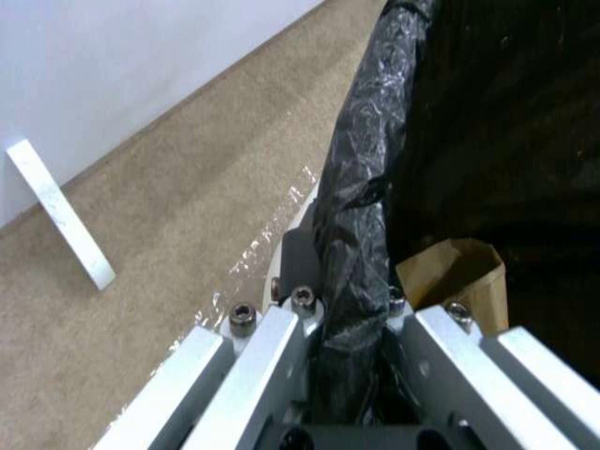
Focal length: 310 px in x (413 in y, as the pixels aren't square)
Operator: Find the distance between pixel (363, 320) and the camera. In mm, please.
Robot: 92 millimeters
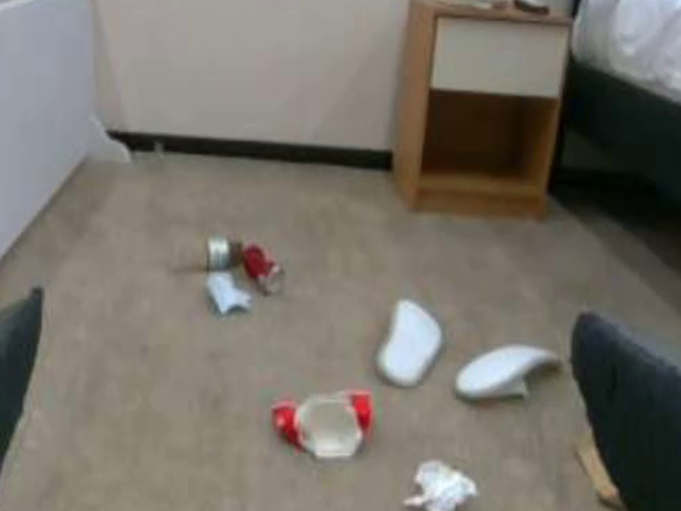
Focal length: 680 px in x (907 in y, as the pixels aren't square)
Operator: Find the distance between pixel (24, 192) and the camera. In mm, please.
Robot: 1567 millimeters
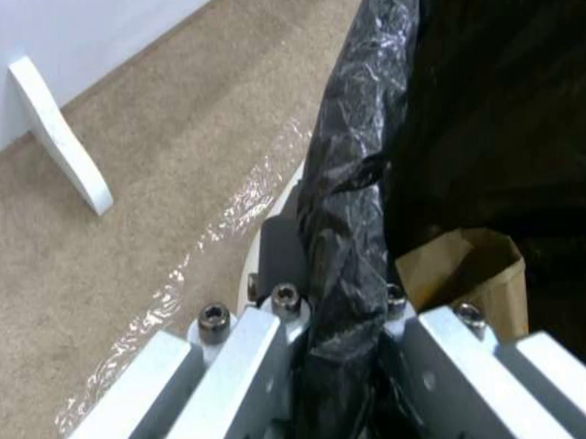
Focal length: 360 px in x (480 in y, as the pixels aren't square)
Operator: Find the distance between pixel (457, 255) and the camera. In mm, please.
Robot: 266 millimeters
